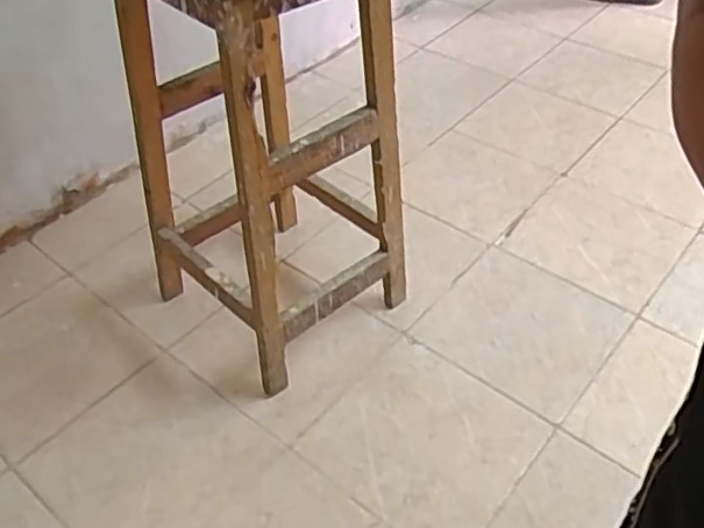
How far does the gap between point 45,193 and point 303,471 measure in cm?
79.6

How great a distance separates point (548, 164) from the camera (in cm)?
168.0

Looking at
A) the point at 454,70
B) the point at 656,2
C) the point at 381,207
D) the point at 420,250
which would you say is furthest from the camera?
the point at 656,2

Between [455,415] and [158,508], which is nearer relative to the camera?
[158,508]

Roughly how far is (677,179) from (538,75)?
0.554m

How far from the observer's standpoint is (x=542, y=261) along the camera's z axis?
1.436 meters

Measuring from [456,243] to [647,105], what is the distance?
0.749 meters

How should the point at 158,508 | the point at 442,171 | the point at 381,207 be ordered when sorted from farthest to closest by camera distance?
the point at 442,171 → the point at 381,207 → the point at 158,508

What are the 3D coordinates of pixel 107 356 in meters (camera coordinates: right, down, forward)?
(-0.423, 0.160, 1.234)

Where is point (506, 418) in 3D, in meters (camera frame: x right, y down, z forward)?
(0.247, 0.246, 1.177)

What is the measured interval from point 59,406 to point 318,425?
0.421m

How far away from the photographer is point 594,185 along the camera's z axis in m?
1.622

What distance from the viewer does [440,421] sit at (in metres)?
1.175

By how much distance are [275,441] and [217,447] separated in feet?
0.294

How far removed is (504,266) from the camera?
55.78 inches

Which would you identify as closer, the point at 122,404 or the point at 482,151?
the point at 122,404

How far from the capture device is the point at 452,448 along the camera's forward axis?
1138 mm

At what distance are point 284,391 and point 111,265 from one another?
0.493m

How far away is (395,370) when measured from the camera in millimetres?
1246

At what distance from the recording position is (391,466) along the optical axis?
1110 millimetres

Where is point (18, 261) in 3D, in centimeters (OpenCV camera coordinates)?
(-65.7, -0.5, 138.2)

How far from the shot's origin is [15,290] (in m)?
1.332
